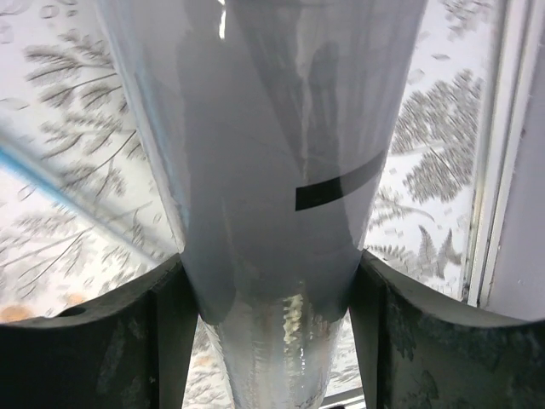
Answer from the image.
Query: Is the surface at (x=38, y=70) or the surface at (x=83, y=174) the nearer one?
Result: The surface at (x=38, y=70)
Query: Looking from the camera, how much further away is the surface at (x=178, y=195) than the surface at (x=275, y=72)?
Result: 0.9 inches
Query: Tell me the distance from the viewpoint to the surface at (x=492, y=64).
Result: 7.2 inches
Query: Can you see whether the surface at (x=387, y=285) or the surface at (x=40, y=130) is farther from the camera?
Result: The surface at (x=40, y=130)
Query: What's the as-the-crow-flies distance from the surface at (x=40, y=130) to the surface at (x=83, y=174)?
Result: 1.1 inches
